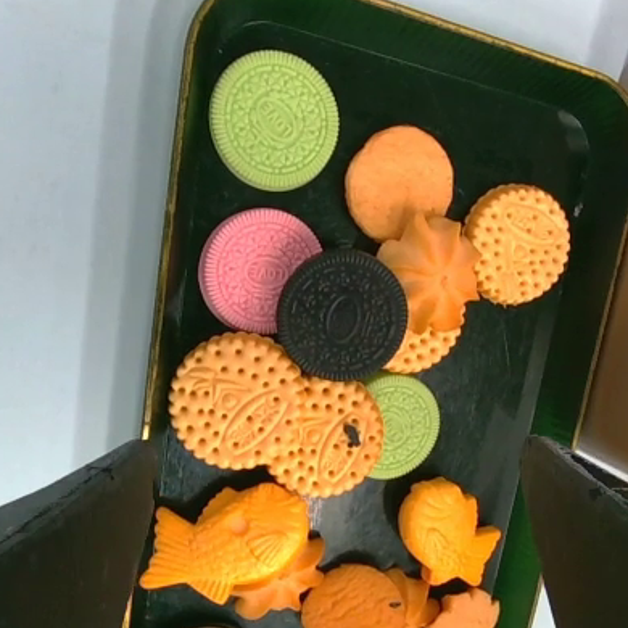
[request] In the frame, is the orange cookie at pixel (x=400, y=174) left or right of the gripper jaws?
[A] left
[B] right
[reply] B
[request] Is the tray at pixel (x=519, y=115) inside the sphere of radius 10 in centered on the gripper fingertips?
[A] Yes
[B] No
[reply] A
